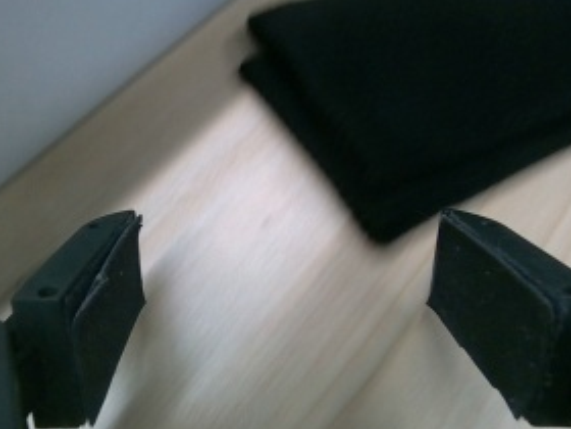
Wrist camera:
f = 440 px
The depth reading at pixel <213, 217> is 12 centimeters.
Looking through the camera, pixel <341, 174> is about 13 centimeters away.
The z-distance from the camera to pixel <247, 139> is 13 centimeters.
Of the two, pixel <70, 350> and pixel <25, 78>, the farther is pixel <25, 78>.
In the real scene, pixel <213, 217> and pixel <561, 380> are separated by 8 centimeters, point to point.
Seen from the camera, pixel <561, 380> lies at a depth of 7 centimeters.
